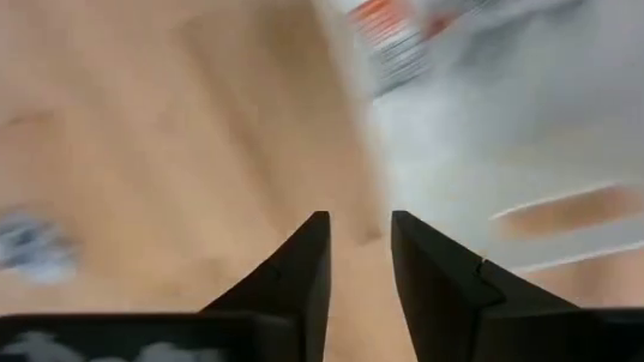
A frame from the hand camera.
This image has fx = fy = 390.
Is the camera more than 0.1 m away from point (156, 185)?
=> yes
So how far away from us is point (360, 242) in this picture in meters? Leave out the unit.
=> 0.245
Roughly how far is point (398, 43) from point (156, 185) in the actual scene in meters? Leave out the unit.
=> 0.161
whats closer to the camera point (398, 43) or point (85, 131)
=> point (398, 43)
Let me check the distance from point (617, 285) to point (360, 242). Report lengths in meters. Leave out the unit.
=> 0.168
